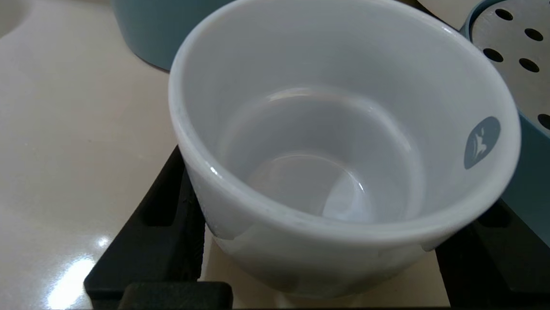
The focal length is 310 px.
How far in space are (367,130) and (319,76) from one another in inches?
1.22

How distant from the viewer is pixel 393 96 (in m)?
0.12

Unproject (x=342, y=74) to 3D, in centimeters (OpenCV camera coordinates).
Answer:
(2.7, -3.3, 12.5)

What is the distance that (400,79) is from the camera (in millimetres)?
115

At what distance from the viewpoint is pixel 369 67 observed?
119mm

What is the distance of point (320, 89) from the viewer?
0.13 metres

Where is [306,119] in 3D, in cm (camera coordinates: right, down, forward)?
(1.4, -1.6, 13.8)

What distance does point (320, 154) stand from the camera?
5.74 inches

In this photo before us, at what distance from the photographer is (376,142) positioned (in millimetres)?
131

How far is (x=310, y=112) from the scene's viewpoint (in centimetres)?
13.6

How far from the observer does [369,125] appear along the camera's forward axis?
0.13 meters

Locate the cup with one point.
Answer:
(344, 119)
